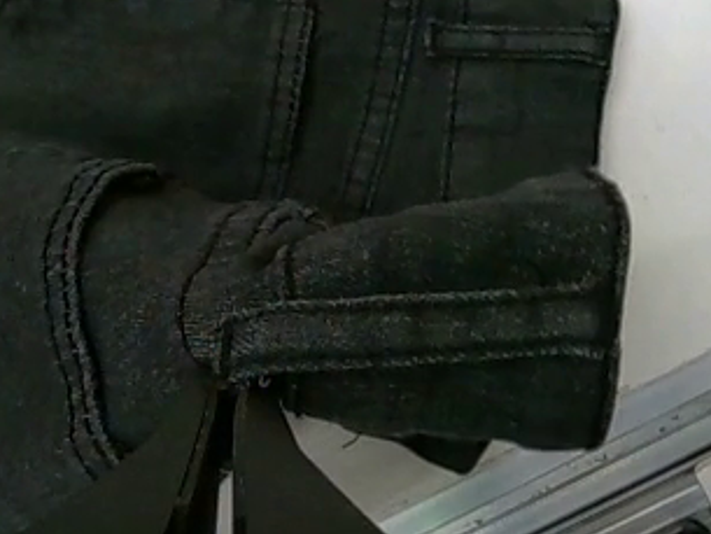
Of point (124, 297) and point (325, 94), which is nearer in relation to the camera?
point (124, 297)

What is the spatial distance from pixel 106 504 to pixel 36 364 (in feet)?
0.355

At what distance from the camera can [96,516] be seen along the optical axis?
8.4 centimetres

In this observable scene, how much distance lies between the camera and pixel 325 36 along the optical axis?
322mm

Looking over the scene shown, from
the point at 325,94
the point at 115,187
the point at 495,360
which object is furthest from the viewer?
the point at 325,94

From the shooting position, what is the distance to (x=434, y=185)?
324 millimetres

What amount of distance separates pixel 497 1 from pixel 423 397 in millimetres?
206

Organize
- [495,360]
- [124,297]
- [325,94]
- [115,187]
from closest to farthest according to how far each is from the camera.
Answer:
[495,360] → [124,297] → [115,187] → [325,94]

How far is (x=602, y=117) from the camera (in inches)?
13.30

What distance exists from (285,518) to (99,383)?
0.100 m

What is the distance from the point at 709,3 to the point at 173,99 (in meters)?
0.191

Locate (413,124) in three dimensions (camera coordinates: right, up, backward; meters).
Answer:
(0.020, 0.050, -0.325)

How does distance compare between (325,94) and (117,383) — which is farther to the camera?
(325,94)

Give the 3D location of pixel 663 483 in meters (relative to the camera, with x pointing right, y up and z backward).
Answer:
(0.115, -0.082, -0.353)

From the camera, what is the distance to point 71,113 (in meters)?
0.322

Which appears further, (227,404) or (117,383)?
(117,383)

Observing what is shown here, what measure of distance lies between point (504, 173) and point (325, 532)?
0.255m

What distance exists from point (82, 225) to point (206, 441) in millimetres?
95

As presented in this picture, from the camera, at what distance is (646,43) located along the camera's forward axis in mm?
335

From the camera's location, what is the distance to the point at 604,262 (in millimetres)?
157

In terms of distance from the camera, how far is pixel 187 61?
32.1 centimetres

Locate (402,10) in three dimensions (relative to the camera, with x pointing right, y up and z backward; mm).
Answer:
(15, 89, -322)

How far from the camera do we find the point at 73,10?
0.320 meters
